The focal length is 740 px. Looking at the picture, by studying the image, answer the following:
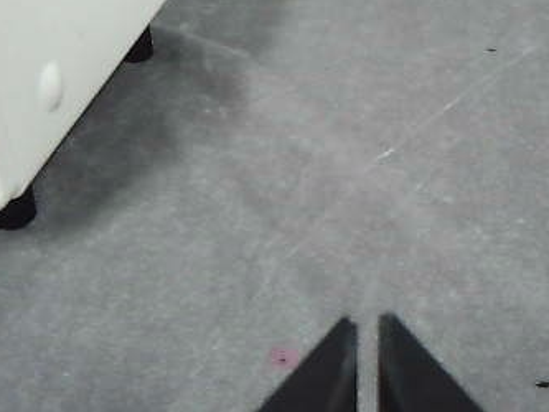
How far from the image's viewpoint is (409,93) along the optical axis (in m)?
0.395

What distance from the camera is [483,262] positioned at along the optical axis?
0.957 feet

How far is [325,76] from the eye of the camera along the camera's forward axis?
41.0 cm

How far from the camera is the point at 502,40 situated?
0.438m

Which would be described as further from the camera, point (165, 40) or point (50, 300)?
point (165, 40)

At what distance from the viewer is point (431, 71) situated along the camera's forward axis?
0.412 m

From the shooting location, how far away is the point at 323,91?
39.9 centimetres

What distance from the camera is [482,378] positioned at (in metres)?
0.250

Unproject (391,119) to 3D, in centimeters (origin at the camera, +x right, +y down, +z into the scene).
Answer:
(6.0, -4.4, 37.5)

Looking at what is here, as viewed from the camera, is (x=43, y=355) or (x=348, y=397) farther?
(x=43, y=355)

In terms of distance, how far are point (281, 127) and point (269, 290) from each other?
0.112 meters

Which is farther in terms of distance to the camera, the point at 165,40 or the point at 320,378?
the point at 165,40

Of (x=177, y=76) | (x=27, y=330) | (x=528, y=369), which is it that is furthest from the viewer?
(x=177, y=76)

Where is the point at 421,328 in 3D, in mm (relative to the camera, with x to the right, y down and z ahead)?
(53, 45, 268)

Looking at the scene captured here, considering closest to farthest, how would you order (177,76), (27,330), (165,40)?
(27,330)
(177,76)
(165,40)

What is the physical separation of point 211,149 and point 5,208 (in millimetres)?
95

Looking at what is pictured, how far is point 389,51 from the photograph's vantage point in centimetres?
43.1

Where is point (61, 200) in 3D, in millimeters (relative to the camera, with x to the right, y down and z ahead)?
(-90, -3, 334)

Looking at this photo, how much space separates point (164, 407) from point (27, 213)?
0.373 ft

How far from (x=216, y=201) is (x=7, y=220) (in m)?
0.082

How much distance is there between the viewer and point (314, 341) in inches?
10.49

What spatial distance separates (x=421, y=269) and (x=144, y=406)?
11.4 centimetres

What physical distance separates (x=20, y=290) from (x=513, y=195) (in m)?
0.205
